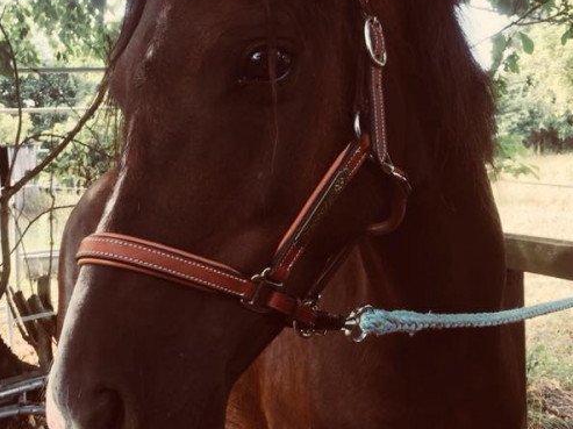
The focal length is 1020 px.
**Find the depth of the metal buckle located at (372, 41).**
43.1 inches

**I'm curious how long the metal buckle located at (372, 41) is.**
2.2 inches

